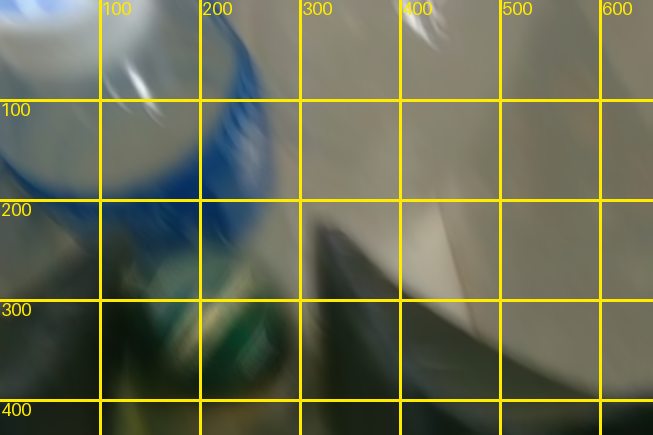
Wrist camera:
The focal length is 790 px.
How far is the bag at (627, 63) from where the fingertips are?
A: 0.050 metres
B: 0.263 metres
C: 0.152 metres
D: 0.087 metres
D
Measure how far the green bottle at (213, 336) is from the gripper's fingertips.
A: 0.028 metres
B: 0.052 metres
A
